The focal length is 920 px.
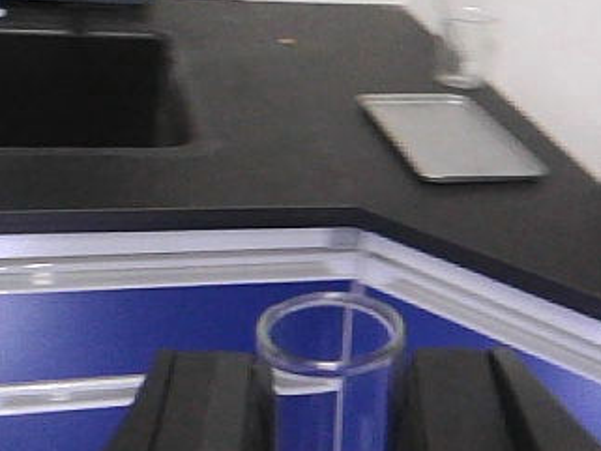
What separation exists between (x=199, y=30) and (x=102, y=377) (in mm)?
592

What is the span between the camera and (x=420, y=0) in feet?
5.06

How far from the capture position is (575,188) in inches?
39.19

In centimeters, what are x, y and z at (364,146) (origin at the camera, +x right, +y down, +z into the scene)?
(7.2, -8.9, 104.0)

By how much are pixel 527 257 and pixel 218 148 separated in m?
0.35

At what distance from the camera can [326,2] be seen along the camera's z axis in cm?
158.1

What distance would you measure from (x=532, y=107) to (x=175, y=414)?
112.1 centimetres

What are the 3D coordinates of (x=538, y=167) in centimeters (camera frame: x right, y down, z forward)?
(26.5, -6.5, 101.7)

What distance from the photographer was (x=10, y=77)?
1.31 m

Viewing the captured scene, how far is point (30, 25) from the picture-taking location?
1.31 meters

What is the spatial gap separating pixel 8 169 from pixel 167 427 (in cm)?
85.8

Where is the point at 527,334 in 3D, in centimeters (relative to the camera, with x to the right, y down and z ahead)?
(21.7, 10.4, 88.5)

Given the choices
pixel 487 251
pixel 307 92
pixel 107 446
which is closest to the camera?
pixel 107 446

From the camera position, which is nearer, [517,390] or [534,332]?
[517,390]

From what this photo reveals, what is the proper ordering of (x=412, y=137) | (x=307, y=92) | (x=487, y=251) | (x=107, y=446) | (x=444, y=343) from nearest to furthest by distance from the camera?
(x=107, y=446) → (x=487, y=251) → (x=444, y=343) → (x=412, y=137) → (x=307, y=92)

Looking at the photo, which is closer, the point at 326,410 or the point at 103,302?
the point at 326,410

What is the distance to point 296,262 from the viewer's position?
3.166 feet

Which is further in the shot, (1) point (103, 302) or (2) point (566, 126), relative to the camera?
(2) point (566, 126)

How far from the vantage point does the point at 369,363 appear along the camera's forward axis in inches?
4.36

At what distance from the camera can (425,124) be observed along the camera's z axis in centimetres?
110.1

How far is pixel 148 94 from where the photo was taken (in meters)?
1.36

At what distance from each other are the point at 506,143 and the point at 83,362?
53.0cm

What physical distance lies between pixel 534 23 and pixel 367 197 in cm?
39.1
